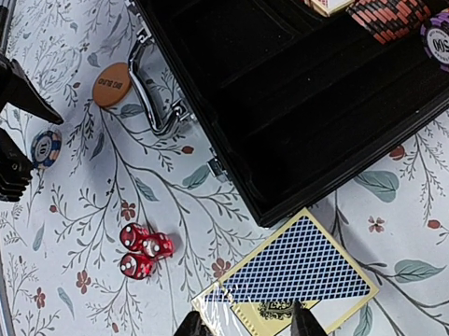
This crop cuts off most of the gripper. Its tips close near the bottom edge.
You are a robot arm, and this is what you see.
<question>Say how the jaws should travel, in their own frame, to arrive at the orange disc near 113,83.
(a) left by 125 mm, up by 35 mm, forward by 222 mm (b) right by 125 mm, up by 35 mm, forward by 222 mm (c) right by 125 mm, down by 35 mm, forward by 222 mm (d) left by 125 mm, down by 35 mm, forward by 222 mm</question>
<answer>(a) left by 125 mm, up by 35 mm, forward by 222 mm</answer>
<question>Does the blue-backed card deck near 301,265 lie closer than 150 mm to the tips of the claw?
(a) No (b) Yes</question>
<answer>(b) Yes</answer>
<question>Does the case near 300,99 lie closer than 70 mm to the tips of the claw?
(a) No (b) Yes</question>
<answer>(a) No</answer>
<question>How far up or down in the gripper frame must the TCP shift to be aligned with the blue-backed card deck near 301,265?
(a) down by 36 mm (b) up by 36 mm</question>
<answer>(a) down by 36 mm</answer>
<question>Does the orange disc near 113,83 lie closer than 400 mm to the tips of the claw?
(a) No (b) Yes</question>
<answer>(b) Yes</answer>
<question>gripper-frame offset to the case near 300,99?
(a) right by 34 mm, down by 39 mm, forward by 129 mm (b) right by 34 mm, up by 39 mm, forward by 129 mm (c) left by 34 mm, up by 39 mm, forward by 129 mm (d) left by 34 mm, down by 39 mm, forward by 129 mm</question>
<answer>(b) right by 34 mm, up by 39 mm, forward by 129 mm</answer>
